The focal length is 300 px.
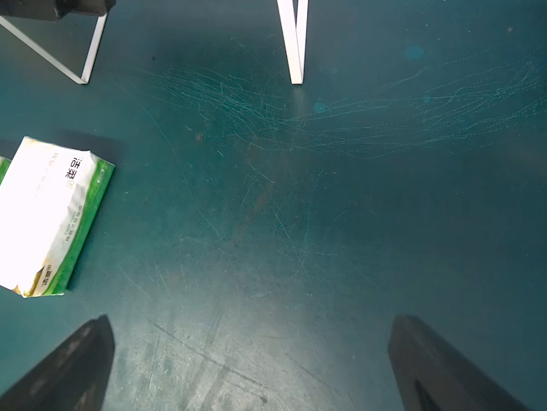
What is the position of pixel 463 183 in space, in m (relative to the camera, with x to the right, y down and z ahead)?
(0.178, -0.022, 0.305)

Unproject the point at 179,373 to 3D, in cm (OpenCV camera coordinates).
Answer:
(-9.0, 14.4, 29.5)

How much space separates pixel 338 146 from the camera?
0.323m

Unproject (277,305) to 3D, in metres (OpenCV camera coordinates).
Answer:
(0.002, 0.086, 0.299)

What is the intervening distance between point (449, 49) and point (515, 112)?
87 millimetres

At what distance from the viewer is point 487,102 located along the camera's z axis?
1.040ft

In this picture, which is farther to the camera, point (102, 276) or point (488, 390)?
point (102, 276)

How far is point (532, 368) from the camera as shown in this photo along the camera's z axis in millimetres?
273

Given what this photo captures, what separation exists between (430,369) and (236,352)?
0.776ft

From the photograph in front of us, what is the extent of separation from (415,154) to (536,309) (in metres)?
0.150

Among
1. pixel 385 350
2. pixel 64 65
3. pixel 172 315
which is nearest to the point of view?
pixel 385 350

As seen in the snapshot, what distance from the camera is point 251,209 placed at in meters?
0.319

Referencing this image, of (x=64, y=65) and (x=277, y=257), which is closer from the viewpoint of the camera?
(x=277, y=257)

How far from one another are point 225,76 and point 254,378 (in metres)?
0.299

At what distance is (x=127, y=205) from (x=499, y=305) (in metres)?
0.365

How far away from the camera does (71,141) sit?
0.356 m

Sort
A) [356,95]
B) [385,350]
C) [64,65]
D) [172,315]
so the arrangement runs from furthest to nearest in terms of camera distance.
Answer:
[64,65] > [356,95] > [172,315] > [385,350]

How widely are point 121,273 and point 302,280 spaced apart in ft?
0.619

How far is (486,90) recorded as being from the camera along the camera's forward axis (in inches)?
12.57

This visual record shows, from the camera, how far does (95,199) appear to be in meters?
0.323

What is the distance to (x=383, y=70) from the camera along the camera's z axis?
335 millimetres

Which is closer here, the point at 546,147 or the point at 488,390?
the point at 488,390

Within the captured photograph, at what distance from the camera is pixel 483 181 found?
303 mm
